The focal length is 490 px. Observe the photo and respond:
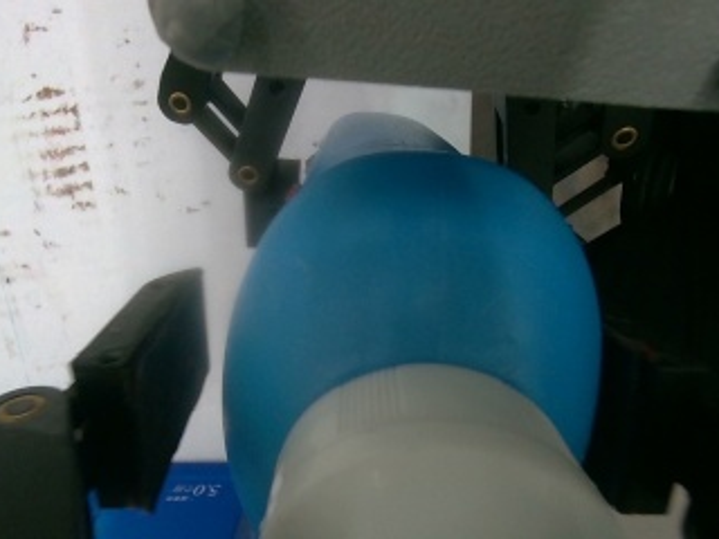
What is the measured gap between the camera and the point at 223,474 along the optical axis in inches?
12.93

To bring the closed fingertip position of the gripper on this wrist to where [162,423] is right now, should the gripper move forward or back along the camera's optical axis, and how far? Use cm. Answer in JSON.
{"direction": "back", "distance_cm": 3.3}

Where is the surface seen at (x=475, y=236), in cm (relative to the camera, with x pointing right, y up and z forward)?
(1.6, 0.5, 7.2)

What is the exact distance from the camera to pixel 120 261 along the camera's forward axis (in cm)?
29.6

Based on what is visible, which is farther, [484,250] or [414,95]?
[414,95]

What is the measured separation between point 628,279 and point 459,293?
436 mm

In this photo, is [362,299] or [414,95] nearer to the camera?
[362,299]

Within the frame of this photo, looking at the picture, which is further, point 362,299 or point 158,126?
point 158,126

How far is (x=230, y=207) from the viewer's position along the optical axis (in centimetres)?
29.3

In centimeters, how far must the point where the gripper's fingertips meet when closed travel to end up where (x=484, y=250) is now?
4.8

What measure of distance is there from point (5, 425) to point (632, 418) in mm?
90

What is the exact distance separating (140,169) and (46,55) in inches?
3.20

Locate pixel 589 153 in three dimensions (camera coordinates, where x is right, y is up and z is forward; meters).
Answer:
(0.067, 0.034, 0.150)

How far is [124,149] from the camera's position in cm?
27.9

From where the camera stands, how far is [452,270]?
69 millimetres

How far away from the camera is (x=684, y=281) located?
1.393 feet

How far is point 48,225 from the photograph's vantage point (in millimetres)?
288

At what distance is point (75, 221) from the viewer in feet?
0.94

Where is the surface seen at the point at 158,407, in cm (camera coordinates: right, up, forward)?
(-3.4, -2.3, 7.9)

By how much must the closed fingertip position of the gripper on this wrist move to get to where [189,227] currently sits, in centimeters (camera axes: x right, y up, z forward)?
(-10.4, 3.4, 18.0)

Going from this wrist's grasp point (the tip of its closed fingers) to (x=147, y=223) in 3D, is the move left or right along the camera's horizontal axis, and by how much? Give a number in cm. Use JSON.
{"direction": "left", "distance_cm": 13.1}

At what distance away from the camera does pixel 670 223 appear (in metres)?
0.45

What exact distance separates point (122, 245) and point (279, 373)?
0.868 ft

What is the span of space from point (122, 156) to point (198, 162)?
0.05 metres

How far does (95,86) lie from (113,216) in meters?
0.08
